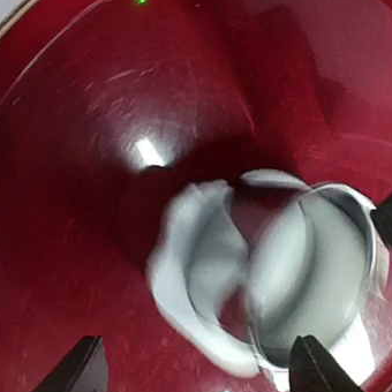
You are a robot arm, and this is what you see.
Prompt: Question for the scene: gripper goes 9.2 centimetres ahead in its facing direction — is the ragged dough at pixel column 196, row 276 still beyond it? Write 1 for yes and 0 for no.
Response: 0

